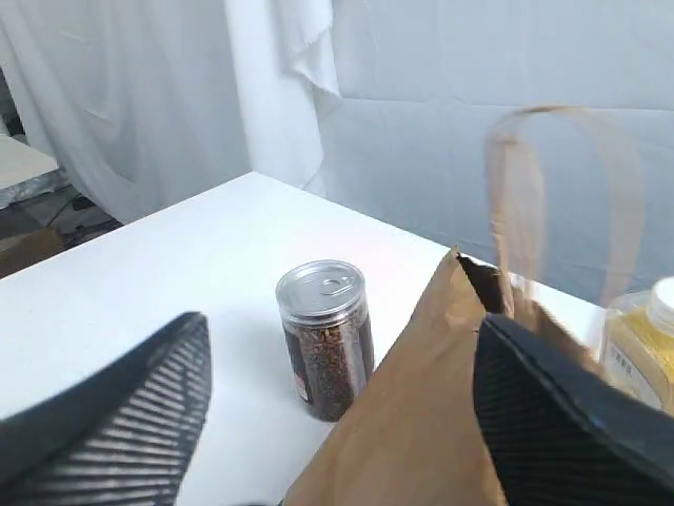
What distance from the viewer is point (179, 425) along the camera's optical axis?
7.0 centimetres

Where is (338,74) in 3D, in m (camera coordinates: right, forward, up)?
(0.006, 1.026, 0.311)

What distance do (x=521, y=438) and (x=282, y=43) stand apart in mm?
1050

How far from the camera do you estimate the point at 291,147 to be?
1.132 m

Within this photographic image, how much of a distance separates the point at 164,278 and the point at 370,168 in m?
0.509

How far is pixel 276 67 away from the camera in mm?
1048

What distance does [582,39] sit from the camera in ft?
2.203

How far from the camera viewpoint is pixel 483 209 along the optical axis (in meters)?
0.891

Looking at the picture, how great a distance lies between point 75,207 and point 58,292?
9.984 ft

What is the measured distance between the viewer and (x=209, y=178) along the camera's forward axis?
5.153 ft

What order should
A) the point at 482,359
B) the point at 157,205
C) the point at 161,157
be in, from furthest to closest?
the point at 157,205 > the point at 161,157 > the point at 482,359

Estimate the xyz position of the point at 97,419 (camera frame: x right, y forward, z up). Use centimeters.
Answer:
(-3.2, 7.1, -2.5)

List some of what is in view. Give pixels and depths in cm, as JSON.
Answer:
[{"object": "can", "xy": [328, 337], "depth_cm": 40.0}]

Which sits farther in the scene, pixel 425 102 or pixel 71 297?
pixel 425 102

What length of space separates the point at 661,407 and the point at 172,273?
0.586 m

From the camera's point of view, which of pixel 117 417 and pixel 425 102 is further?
pixel 425 102

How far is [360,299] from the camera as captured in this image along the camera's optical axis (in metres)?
0.404

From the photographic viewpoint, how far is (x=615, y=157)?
690mm
